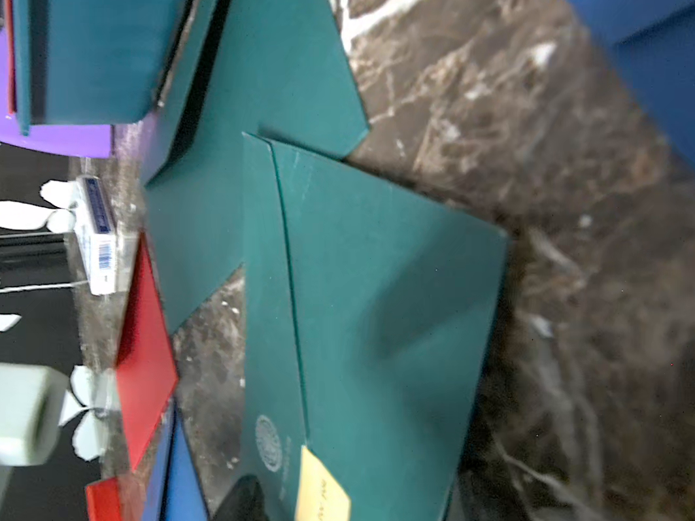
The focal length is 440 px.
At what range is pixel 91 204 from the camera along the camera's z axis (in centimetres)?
40.6

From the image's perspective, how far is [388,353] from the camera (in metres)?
0.112

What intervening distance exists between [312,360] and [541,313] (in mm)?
80

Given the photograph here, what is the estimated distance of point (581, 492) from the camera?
0.079 meters

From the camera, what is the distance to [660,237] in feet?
0.211

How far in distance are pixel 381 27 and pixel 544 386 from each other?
83mm

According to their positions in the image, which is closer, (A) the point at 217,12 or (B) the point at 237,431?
(A) the point at 217,12

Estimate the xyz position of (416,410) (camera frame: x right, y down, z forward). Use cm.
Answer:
(1.7, 3.3, 10.6)

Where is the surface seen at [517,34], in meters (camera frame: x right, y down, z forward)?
(0.031, -0.038, 0.078)

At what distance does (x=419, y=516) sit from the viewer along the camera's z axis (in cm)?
11.0

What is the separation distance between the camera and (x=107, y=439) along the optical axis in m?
0.564

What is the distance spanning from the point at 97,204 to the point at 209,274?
0.256 metres

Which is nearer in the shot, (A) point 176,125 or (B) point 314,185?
(B) point 314,185

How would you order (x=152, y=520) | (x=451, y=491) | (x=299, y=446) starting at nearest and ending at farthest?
(x=451, y=491)
(x=299, y=446)
(x=152, y=520)

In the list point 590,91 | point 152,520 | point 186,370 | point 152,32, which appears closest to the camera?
point 590,91

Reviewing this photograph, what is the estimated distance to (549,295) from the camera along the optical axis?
0.079m

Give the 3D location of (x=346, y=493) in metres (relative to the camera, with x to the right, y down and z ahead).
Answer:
(0.000, 0.065, 0.134)

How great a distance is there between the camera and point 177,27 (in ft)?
0.676

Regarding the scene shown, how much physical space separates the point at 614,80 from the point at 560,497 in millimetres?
68

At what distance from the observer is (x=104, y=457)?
589mm

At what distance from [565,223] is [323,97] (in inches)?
3.06

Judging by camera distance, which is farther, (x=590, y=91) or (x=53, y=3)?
(x=53, y=3)

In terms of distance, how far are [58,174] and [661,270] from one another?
2.605 feet
